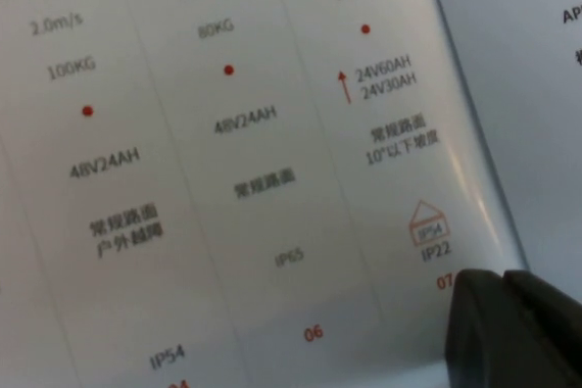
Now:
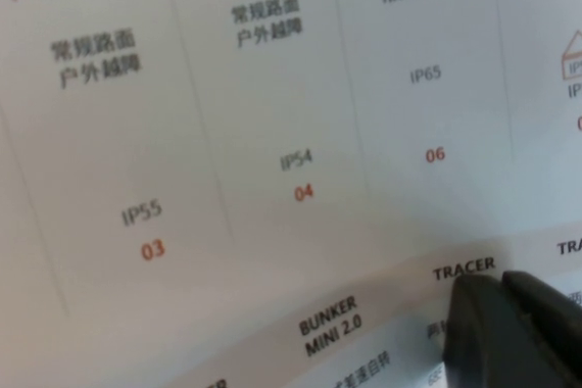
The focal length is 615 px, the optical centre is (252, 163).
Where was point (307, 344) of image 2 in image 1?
out of view
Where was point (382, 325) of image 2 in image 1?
out of view
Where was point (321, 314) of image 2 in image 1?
out of view
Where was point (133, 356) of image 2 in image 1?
out of view
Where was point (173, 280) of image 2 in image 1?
out of view
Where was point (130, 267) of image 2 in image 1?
out of view
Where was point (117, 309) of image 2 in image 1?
out of view
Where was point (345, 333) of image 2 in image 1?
out of view
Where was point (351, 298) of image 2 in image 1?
out of view
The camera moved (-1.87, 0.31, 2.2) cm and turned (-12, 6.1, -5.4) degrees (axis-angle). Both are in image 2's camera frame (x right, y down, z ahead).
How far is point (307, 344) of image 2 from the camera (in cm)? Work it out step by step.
In image 1: out of view, so can't triangulate
Depth by eye ≈ 14.6 cm
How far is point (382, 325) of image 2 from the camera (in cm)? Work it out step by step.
In image 1: out of view, so can't triangulate
Depth by eye ≈ 15.4 cm
